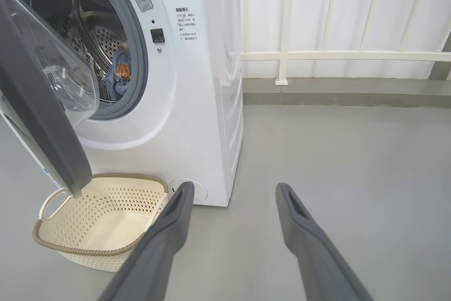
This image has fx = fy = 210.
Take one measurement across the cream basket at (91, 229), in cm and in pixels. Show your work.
Actual size ≈ 23.0 cm
Opposite edges: (75, 262), (120, 173)
Size in the image = √((120 - 75)² + (262 - 173)²) = 100 px
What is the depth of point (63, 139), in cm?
22.2
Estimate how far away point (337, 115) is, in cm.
104.9
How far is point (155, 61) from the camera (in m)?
0.396
